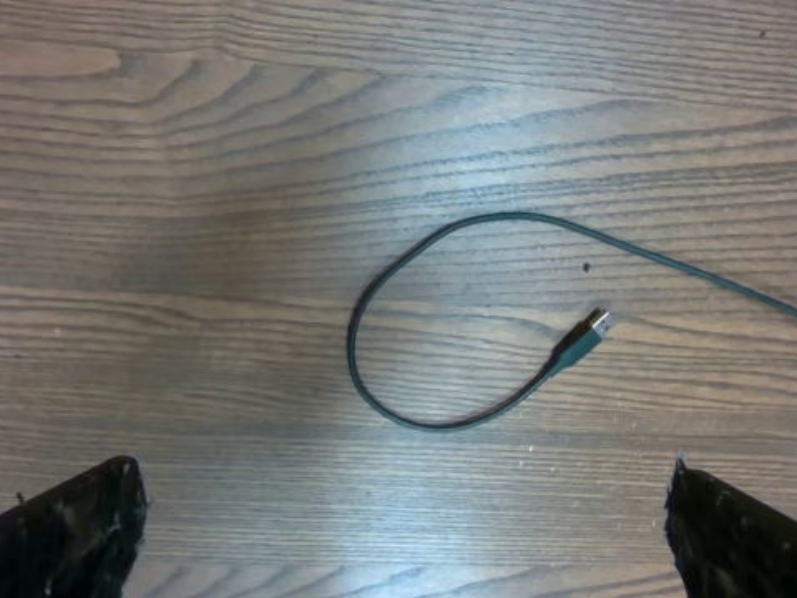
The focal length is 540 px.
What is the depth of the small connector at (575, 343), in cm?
31.0
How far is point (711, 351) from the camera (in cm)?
32.4
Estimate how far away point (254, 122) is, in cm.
28.0
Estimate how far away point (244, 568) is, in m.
0.32
